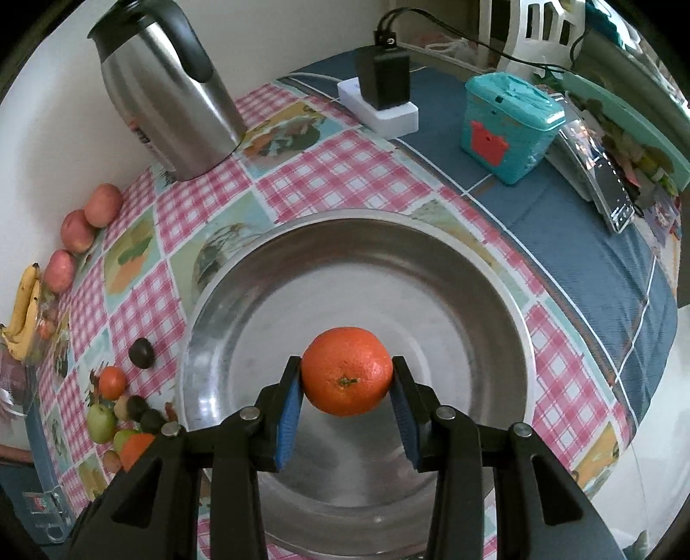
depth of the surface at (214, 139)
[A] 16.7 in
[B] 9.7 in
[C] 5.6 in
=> B
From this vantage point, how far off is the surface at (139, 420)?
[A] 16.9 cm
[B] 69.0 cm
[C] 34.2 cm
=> A
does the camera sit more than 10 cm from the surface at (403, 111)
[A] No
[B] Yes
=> B
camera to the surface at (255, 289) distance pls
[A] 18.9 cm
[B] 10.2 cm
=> A
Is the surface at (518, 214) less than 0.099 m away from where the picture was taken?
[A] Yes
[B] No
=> B
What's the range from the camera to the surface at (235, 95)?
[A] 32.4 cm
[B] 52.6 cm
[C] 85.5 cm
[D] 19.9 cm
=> A
